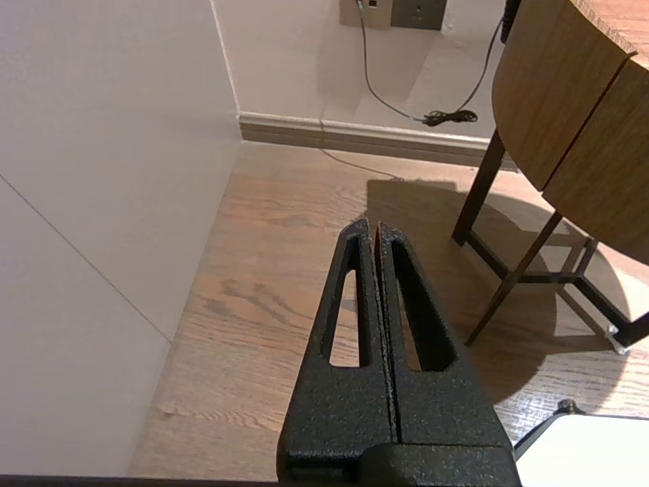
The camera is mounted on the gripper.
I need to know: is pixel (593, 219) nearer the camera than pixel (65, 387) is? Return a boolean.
True
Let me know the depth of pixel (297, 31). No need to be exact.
Roughly 90cm.
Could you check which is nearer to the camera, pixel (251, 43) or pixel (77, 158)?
Should be pixel (77, 158).
